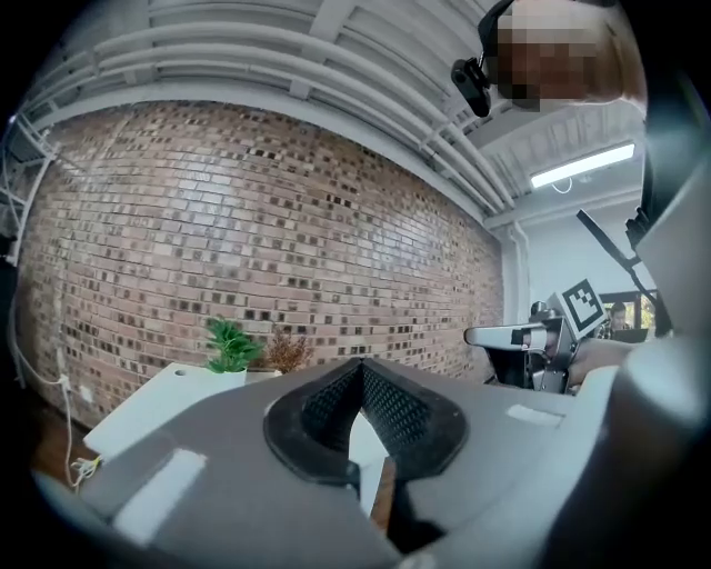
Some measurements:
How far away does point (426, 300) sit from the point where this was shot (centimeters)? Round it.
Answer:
The camera is 130 cm from point (426, 300).
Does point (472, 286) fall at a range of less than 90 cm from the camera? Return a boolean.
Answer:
false
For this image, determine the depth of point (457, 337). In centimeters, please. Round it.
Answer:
Maybe 151 cm.
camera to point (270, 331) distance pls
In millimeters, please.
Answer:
Close to 756 mm.
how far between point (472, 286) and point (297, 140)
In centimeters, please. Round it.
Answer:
It comes to 217 cm.
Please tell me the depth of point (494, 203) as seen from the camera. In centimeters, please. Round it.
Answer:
That's 176 cm.
